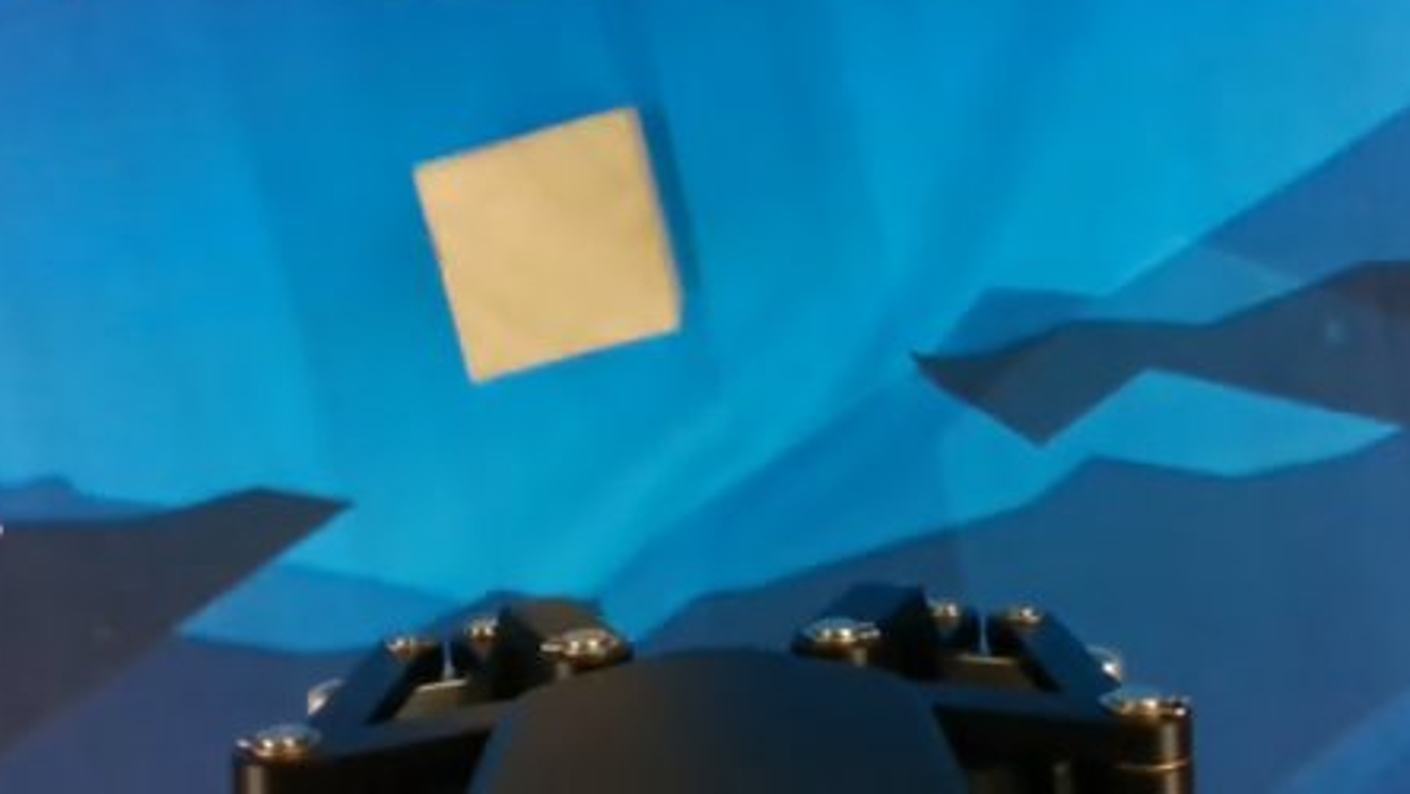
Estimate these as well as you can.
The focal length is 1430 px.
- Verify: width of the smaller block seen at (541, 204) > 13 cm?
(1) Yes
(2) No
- 2
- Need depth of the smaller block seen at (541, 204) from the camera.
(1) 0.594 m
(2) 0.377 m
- 2
